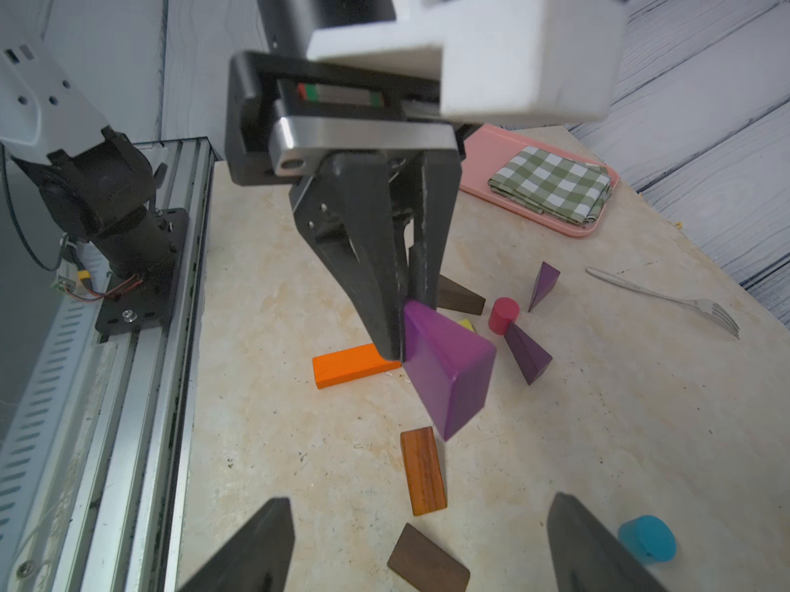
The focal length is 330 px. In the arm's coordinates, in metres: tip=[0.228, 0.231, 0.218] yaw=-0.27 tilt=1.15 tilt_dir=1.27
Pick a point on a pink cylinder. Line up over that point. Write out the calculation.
Pink cylinder: pixel (503, 314)
Going straight down, the gripper lands at: (409, 564)
Gap right in the image ≈ 0.096 m
Gap up in the image ≈ 0.211 m
Image right, in the arm's axes = (cos(yaw), sin(yaw)) = (cos(-0.27), sin(-0.27)) = (0.964, -0.267)
Image up, in the arm's axes = (-sin(yaw), cos(yaw)) = (0.267, 0.964)
Move = gap right · image right + gap up · image up = 0.096 · (0.964, -0.267) + 0.211 · (0.267, 0.964) = (0.149, 0.178) m
Target = tip + move = (0.228, 0.231) + (0.149, 0.178) = (0.377, 0.409) m
Length of the move = √(0.149² + 0.178²) = 0.232 m
Lined up before the move (within 0.02 m)? 0.232 ≥ 0.02, so no
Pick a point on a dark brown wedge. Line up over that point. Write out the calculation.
Dark brown wedge: pixel (456, 298)
Going straight down, the gripper lands at: (409, 564)
Gap right in the image ≈ 0.046 m
Gap up in the image ≈ 0.241 m
Image right, in the arm's axes = (cos(yaw), sin(yaw)) = (cos(-0.27), sin(-0.27)) = (0.964, -0.267)
Image up, in the arm's axes = (-sin(yaw), cos(yaw)) = (0.267, 0.964)
Move = gap right · image right + gap up · image up = 0.046 · (0.964, -0.267) + 0.241 · (0.267, 0.964) = (0.109, 0.220) m
Target = tip + move = (0.228, 0.231) + (0.109, 0.220) = (0.337, 0.451) m
Length of the move = √(0.109² + 0.220²) = 0.246 m
Lined up before the move (within 0.02 m)? 0.246 ≥ 0.02, so no
